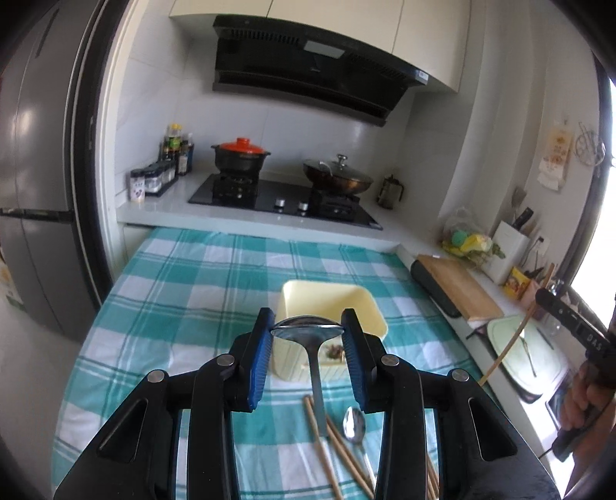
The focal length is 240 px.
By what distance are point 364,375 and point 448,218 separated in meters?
1.071

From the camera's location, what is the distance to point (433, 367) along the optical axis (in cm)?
43.6

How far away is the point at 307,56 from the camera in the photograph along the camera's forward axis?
751 mm

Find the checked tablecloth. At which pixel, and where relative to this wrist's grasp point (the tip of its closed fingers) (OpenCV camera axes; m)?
(185, 292), offset (-0.265, 0.050, 0.342)

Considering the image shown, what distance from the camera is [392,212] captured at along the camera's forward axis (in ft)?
4.051

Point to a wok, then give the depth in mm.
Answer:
(337, 179), 871 mm

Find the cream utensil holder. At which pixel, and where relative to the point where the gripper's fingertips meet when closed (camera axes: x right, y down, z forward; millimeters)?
[327, 304], offset (41, 58, 303)

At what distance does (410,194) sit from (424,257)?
0.518 meters

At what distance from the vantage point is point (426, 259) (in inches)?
29.07

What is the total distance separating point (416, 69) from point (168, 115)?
3.699 feet

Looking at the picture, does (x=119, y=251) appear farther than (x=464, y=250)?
No

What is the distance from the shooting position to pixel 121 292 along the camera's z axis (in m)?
0.405

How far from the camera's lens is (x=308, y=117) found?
1.080 m

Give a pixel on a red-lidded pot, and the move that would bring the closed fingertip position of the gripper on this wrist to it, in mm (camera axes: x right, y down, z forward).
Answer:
(241, 156), offset (-242, -402, 684)

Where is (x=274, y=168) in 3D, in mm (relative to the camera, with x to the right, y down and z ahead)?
(-165, -455, 1195)

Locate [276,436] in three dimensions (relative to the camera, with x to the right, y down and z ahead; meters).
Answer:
(-0.043, 0.264, 0.270)

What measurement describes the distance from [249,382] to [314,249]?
0.701 meters

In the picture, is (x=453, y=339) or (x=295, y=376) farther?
(x=453, y=339)

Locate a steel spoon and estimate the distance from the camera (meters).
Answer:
(308, 333), 0.103 meters

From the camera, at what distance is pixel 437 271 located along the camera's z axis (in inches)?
26.63

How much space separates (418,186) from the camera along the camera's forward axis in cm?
106.9

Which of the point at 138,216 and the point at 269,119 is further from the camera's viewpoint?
the point at 269,119
